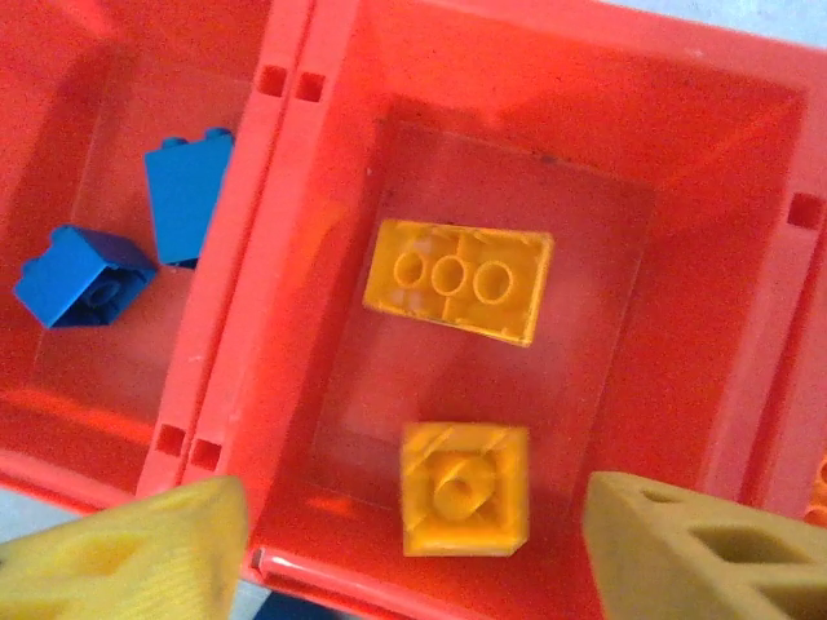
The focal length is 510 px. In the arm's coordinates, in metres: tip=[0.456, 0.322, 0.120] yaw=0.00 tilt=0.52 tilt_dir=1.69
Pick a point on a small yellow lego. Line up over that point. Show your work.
Small yellow lego: pixel (464, 487)
Going straight down, the gripper lands at: (428, 441)
Error right in the image ≈ 0.010 m
Error up in the image ≈ -0.014 m
Image right, in the arm's axes = (cos(yaw), sin(yaw)) = (cos(0.00), sin(0.00)) = (1.000, 0.000)
Image up, in the arm's axes = (-sin(yaw), cos(yaw)) = (0.000, 1.000)
Move = error right × image right + error up × image up = 0.010 × (1.000, 0.000) + (-0.014) × (0.000, 1.000) = (0.010, -0.014) m
Goal = tip + move = (0.456, 0.322) + (0.010, -0.014) = (0.466, 0.308) m
Length of the move = √(0.010² + (-0.014)²) = 0.017 m
Lined up already (within 0.02 m)? 0.017 < 0.02, so yes
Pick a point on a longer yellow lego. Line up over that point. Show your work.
Longer yellow lego: pixel (456, 279)
Going straight down, the gripper lands at: (428, 441)
Error right in the image ≈ 0.009 m
Error up in the image ≈ 0.049 m
Image right, in the arm's axes = (cos(yaw), sin(yaw)) = (cos(0.00), sin(0.00)) = (1.000, 0.000)
Image up, in the arm's axes = (-sin(yaw), cos(yaw)) = (0.000, 1.000)
Move = error right × image right + error up × image up = 0.009 × (1.000, 0.000) + 0.049 × (0.000, 1.000) = (0.009, 0.049) m
Goal = tip + move = (0.456, 0.322) + (0.009, 0.049) = (0.465, 0.371) m
Length of the move = √(0.009² + 0.049²) = 0.050 m
Lined up already (within 0.02 m)? 0.050 ≥ 0.02, so no
